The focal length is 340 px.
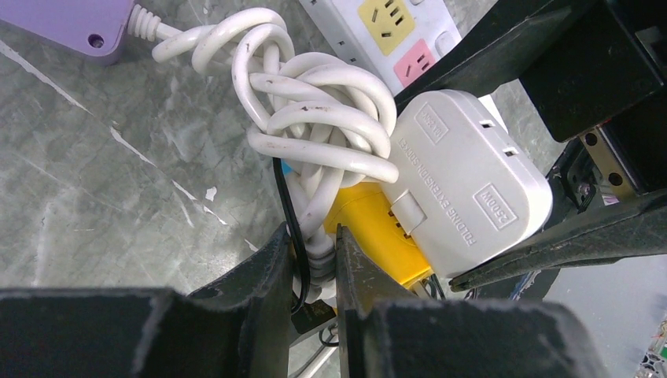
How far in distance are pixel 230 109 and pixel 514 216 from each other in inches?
6.53

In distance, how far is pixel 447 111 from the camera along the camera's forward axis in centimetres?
12.1

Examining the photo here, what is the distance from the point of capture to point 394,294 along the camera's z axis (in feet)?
0.248

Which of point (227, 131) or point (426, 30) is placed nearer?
point (227, 131)

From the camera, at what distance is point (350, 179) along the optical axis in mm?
127

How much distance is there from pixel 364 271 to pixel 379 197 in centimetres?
7.2

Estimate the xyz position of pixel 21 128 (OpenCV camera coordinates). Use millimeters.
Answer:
(-150, -30, 162)

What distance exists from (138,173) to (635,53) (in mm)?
229

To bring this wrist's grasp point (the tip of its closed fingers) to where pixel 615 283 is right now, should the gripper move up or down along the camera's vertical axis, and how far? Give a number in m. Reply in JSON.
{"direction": "down", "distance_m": 0.119}

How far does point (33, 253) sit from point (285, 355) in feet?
0.534

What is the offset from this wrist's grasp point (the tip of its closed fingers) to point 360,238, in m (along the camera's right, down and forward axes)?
(0.019, 0.003, 0.002)

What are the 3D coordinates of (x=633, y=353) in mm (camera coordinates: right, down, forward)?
(507, 273, 567)

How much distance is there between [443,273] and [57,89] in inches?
7.88

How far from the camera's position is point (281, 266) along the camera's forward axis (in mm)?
96

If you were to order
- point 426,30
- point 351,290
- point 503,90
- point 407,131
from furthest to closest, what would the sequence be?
1. point 503,90
2. point 426,30
3. point 407,131
4. point 351,290

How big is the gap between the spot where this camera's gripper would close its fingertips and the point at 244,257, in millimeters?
96

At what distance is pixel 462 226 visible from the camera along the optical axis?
0.122 m

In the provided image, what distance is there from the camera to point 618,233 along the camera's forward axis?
0.102 meters

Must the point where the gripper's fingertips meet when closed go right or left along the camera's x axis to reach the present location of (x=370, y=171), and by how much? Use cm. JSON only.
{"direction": "right", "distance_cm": 1.9}

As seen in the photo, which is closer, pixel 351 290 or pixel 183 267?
pixel 351 290

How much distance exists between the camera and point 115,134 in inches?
7.10

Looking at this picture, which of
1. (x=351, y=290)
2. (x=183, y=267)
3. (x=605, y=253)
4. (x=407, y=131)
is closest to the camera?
(x=351, y=290)

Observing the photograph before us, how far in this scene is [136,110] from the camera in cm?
18.3

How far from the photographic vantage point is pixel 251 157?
0.217 m

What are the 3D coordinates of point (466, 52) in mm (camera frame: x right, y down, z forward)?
(49, -51, 124)

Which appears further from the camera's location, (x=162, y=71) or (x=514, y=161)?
(x=162, y=71)

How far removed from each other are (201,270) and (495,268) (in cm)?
17.0
